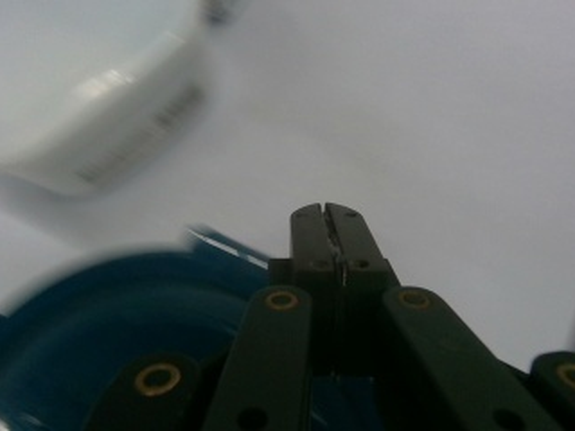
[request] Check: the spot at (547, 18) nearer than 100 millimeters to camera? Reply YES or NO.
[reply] NO
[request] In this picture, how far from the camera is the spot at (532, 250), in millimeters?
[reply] Roughly 195 millimeters.
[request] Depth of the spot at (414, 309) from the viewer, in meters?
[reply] Looks like 0.07 meters.
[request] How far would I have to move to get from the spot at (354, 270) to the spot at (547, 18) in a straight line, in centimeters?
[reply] My estimate is 23 centimeters.
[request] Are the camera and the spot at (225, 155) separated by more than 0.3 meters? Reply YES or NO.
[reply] NO
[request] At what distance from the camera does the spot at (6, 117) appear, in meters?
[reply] Looks like 0.14 meters.
